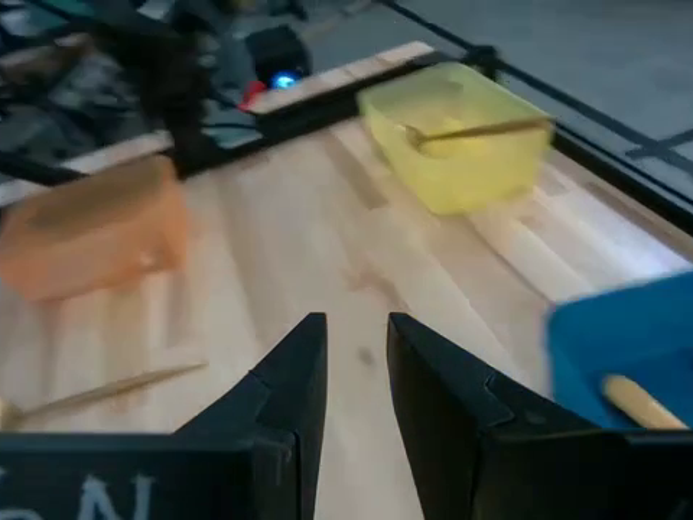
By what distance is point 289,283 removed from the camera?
16.94 inches

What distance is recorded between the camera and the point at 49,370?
0.406m

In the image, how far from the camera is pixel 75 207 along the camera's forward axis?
0.526 meters

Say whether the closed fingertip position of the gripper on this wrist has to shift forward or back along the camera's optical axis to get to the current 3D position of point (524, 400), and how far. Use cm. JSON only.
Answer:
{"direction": "back", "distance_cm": 4.0}

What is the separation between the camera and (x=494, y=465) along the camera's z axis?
0.061 metres

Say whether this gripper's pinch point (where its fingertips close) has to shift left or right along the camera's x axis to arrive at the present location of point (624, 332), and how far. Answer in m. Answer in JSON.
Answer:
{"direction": "right", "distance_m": 0.167}

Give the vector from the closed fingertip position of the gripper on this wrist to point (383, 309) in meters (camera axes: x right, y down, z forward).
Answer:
(0.025, 0.023, 0.279)

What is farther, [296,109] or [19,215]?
[296,109]

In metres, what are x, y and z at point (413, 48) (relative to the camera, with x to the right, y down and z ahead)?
(0.110, -0.351, 0.778)

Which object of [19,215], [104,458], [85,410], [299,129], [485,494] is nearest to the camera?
[104,458]

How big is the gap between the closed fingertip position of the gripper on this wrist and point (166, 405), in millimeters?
302

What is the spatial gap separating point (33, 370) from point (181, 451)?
0.471 meters

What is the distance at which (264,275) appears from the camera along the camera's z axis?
445 millimetres

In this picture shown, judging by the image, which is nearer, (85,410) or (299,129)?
(85,410)

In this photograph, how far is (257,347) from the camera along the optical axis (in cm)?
38.3

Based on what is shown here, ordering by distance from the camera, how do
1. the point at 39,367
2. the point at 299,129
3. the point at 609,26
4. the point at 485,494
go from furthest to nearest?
the point at 609,26 > the point at 299,129 > the point at 39,367 > the point at 485,494

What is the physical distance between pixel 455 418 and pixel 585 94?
2485mm

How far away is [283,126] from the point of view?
2.058ft

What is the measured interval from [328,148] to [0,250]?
14.90 inches

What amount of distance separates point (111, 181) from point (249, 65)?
1537mm

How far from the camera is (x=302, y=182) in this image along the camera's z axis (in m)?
0.550

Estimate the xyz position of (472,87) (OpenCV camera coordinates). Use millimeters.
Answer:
(143, -196, 537)

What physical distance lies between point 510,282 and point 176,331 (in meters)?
0.289

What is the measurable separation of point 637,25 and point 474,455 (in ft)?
10.542

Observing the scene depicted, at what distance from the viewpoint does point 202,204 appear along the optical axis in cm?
55.8

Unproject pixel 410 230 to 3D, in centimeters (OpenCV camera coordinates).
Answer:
(6.1, -2.9, 45.3)

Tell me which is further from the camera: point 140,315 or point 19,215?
point 19,215
